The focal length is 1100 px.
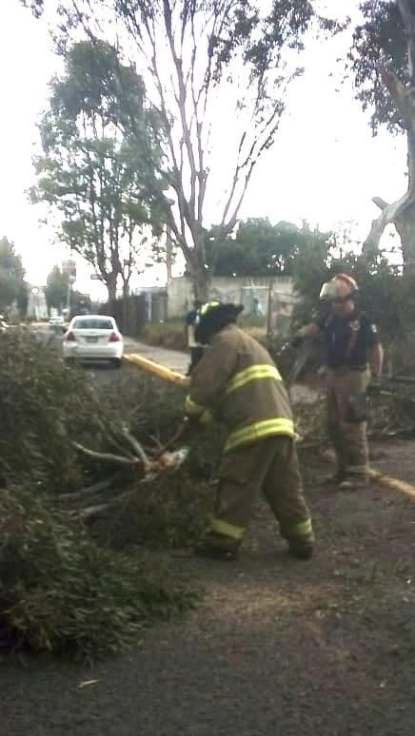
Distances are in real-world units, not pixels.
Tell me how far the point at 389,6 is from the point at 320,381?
10.1 meters

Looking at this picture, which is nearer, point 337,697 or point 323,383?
point 337,697

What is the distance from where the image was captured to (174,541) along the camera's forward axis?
6.86 m

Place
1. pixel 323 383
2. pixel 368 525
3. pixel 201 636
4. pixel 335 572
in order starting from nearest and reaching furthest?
pixel 201 636
pixel 335 572
pixel 368 525
pixel 323 383

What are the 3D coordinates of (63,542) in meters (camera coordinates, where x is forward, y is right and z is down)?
(5.27, -0.69, 0.84)

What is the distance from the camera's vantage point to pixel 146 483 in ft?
22.2

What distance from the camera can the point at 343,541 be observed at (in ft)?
23.7

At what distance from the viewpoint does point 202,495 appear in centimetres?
731

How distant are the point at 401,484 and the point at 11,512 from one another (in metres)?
4.41

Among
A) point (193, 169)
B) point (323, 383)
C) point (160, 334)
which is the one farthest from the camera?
point (160, 334)

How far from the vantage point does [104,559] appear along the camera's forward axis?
555 centimetres

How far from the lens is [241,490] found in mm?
6471

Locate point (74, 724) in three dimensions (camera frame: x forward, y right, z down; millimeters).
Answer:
(4176, -508, 1362)

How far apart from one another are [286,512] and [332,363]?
8.74 feet

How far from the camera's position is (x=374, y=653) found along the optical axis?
16.1 ft

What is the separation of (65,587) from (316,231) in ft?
32.2

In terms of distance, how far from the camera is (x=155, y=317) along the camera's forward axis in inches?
2054

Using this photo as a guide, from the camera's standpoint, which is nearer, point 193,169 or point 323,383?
point 323,383

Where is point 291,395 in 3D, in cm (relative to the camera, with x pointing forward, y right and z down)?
(1134, 87, 28)

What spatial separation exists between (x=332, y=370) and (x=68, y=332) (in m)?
17.0

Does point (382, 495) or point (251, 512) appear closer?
point (251, 512)

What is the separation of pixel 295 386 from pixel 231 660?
754 cm

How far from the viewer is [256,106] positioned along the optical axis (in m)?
25.6
